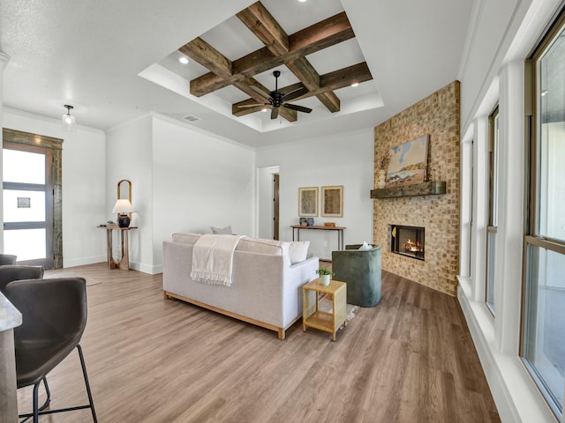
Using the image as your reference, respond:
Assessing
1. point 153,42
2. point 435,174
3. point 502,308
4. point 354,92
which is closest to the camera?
point 502,308

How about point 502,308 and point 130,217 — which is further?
point 130,217

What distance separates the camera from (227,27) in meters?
2.83

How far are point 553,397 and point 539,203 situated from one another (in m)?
1.02

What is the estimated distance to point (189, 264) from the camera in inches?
121

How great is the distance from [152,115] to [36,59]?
68.6 inches

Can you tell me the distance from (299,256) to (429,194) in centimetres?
232

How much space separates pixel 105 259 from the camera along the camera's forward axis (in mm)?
5727

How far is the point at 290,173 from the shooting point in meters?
6.69

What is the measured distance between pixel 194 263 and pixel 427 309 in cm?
290

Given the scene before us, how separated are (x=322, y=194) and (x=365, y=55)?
3.55m

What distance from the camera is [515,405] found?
1271mm

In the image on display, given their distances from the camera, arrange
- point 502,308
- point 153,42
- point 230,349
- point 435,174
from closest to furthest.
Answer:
point 502,308
point 230,349
point 153,42
point 435,174

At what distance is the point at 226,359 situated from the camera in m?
2.07

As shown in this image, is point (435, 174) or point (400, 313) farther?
point (435, 174)

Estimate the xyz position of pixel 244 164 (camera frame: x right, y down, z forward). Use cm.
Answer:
(-108, -133, 697)

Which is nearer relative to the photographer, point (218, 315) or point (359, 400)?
point (359, 400)

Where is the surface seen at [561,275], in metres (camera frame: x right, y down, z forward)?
(1.36, 0.31, 1.21)

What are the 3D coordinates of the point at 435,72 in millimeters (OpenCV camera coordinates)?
(1997, -1813, 3229)

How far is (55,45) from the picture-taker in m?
2.72

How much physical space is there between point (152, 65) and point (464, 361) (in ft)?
15.9

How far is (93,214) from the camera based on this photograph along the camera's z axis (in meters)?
5.55

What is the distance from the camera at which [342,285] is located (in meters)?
2.57
